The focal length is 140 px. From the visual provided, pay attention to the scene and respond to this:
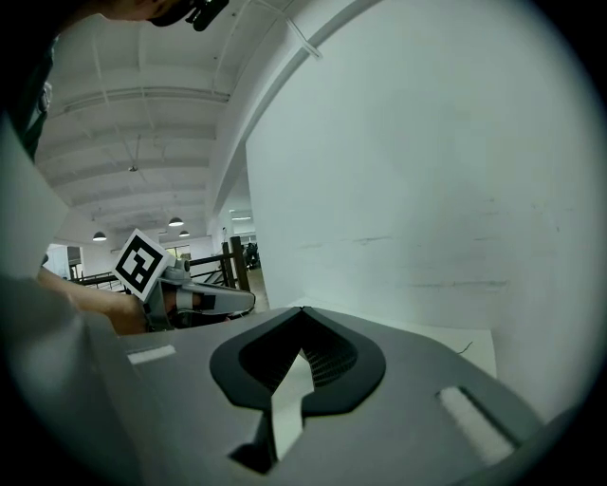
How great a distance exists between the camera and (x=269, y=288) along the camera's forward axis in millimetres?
1142

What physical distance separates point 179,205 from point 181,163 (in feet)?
5.951

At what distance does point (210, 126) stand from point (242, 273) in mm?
3015

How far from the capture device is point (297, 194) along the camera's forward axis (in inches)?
28.04

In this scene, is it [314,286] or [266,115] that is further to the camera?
[266,115]

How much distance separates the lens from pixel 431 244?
318mm

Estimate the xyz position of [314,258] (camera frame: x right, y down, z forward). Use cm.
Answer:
(4.7, 9.7, 68.1)

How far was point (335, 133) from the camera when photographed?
19.11 inches

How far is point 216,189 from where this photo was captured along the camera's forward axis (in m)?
2.364

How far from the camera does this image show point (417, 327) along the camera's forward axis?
1.095 ft

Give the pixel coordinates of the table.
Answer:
(446,341)

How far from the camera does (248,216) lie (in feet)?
13.141

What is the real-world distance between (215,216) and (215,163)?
1882 millimetres

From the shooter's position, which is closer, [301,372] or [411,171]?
[301,372]

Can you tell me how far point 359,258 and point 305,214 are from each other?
331mm

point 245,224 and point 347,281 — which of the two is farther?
point 245,224

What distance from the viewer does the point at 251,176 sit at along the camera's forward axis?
112.8 cm

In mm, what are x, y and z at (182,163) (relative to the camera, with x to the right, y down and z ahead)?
(-3104, -1901, 2752)
